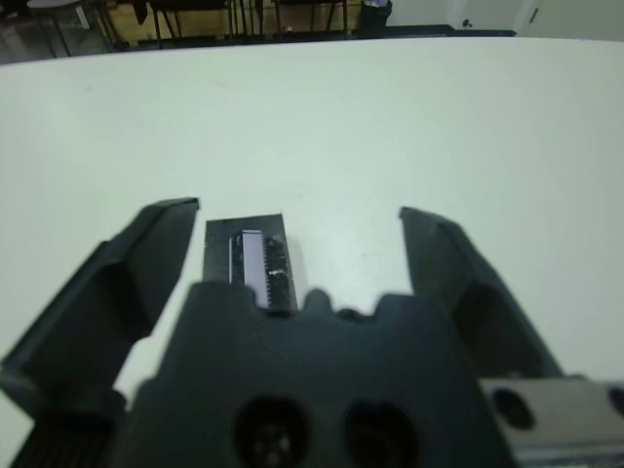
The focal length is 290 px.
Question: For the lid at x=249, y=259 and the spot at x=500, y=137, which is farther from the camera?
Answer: My answer is the spot at x=500, y=137.

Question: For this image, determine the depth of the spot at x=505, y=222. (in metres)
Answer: 0.247 metres from the camera.

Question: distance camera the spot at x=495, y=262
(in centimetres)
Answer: 22.1 centimetres from the camera.

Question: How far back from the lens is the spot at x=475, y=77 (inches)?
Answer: Depth: 16.7 inches.

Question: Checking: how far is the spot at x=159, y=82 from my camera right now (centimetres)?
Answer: Its depth is about 40.4 centimetres.

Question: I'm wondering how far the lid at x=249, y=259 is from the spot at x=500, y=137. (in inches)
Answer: It's about 12.7 inches.

